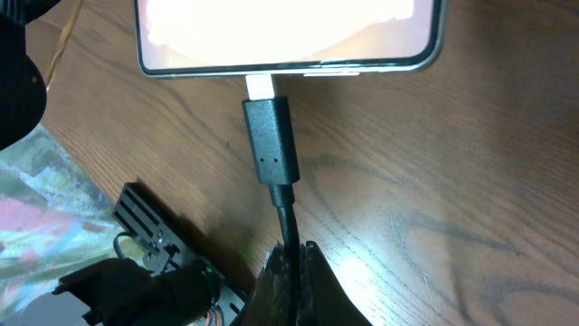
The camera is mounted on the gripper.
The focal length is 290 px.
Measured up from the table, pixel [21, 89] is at 25 centimeters.
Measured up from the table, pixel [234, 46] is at 26 centimeters.
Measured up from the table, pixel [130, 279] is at 13 centimeters.
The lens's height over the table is 31 centimeters.
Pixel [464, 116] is 0 centimeters above the table.
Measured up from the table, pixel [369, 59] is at 26 centimeters.
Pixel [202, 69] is 26 centimeters above the table.
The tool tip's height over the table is 23 centimeters.
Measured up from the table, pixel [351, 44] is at 26 centimeters.
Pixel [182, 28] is 26 centimeters above the table.
